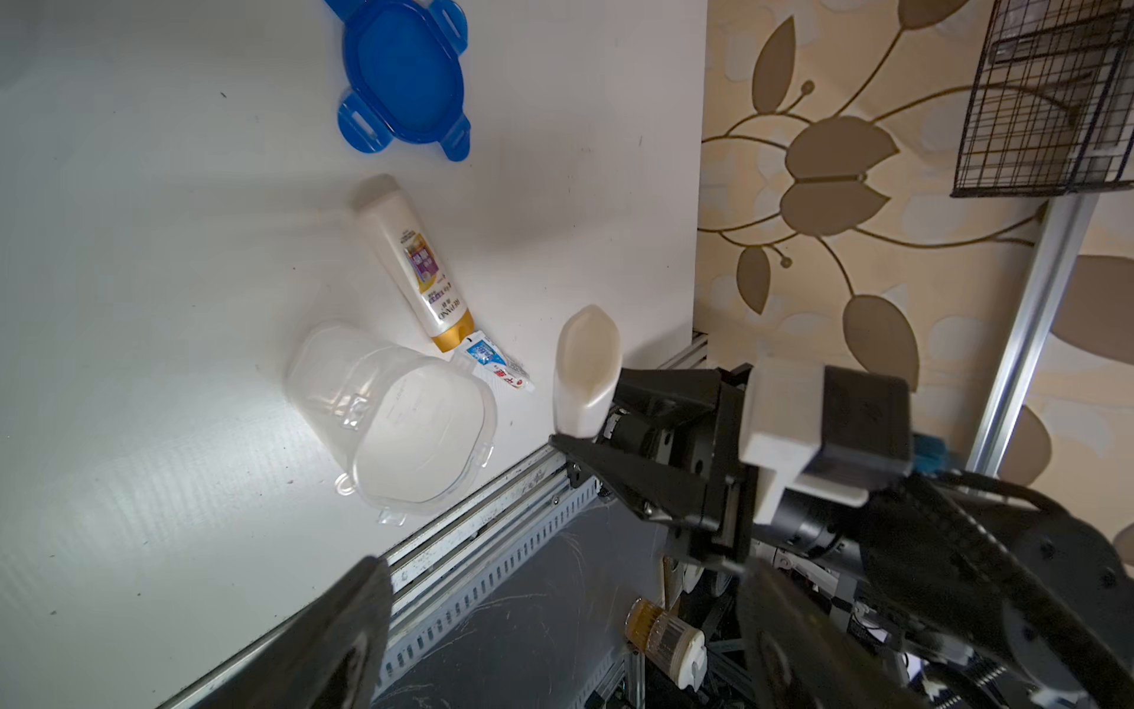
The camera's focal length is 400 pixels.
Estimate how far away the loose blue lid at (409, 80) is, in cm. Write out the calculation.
Physical size ≈ 8.4 cm
Edges: (347, 82), (463, 79)
Size in pixels = √((463 - 347)² + (82 - 79)²) = 116 px
Depth = focal length · physical size / size in pixels = 400 · 8.4 / 116 = 29.0 cm
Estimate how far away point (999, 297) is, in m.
0.48
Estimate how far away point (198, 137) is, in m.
0.22
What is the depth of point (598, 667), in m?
0.69
